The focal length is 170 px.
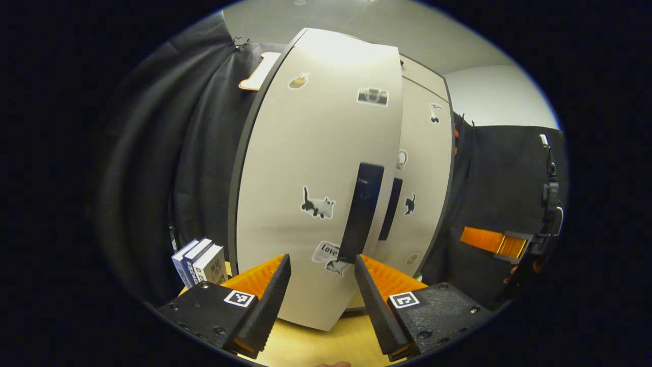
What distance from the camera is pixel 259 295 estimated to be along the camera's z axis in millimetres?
71

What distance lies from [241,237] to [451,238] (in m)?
1.093

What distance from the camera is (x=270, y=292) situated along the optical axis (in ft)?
0.250

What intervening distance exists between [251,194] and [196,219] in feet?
1.718

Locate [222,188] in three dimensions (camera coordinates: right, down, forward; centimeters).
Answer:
(-41.0, 1.2, 55.8)

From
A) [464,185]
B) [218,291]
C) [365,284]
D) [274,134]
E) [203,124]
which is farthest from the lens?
[464,185]

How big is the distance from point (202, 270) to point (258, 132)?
423 millimetres

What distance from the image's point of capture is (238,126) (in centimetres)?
54.1

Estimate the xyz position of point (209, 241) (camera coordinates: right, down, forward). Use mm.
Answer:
(-390, 212, 416)

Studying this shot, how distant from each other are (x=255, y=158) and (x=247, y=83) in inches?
21.71

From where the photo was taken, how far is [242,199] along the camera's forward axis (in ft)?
0.846

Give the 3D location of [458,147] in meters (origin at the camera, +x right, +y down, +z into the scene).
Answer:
(0.777, -0.258, 0.696)

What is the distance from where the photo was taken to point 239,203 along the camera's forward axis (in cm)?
26.0

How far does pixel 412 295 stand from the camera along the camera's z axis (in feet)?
0.200

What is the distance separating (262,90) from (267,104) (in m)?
0.059

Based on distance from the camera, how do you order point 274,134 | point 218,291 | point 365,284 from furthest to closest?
point 274,134, point 365,284, point 218,291

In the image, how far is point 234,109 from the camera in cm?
52.7

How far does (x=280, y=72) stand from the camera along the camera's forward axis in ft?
0.773

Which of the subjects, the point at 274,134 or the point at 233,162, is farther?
the point at 233,162

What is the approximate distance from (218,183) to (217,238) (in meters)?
0.278

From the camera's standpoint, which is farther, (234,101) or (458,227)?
(458,227)

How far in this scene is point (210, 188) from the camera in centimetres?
54.4

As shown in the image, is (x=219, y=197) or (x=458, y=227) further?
(x=458, y=227)
